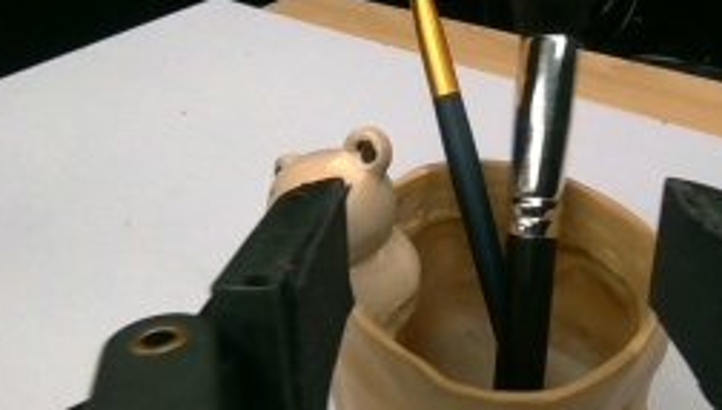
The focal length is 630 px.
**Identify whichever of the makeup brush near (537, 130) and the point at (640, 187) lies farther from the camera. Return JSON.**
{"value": "point at (640, 187)"}

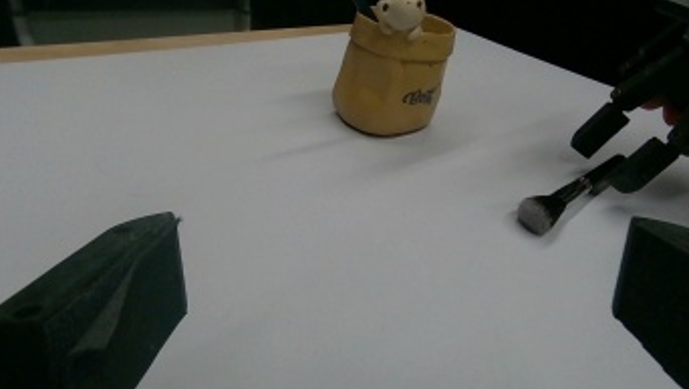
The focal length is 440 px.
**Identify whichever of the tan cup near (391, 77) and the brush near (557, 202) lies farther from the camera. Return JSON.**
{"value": "tan cup"}

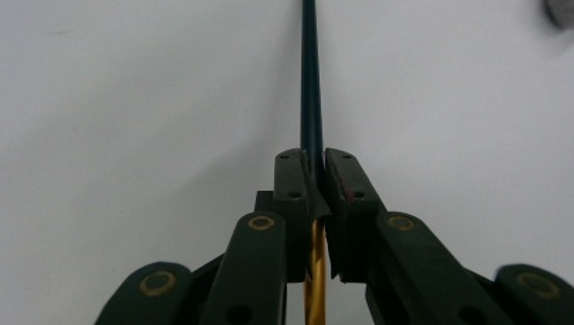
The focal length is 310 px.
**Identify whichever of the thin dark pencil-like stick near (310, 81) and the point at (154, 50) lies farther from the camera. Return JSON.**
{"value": "point at (154, 50)"}

